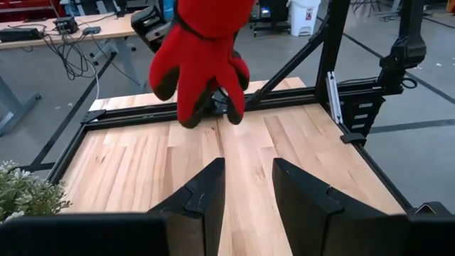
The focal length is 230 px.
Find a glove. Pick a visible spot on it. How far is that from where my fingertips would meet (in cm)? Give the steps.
Where the fingertips would meet: at (250, 170), depth ≈ 11.0 cm
Glove: at (197, 62), depth ≈ 21.2 cm
Ahead = object depth − fingertip depth = 21.2 − 11.0 = 10.2 cm
Right of the fingertips ≈ -3.9 cm
Down from the fingertips ≈ -8.1 cm
Total distance = √(ahead² + right² + down²) = √(10.2² + (-3.9)² + (-8.1)²) = 13.6 cm
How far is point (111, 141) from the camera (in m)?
0.647
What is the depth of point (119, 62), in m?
3.259
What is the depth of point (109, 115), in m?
0.727
